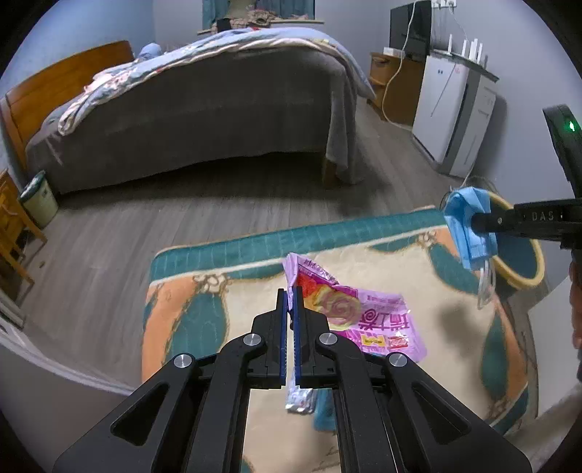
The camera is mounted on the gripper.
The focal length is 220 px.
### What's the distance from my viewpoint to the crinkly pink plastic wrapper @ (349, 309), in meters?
The depth is 0.133 meters.

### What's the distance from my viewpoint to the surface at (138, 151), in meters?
The depth is 0.662 meters.

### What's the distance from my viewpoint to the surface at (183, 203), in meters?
The depth is 0.736 meters.

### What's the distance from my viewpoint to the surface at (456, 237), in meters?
The depth is 0.180 meters.

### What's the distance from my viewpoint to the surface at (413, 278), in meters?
The depth is 0.277 meters.

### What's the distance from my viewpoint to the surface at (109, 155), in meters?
The depth is 0.661 meters.

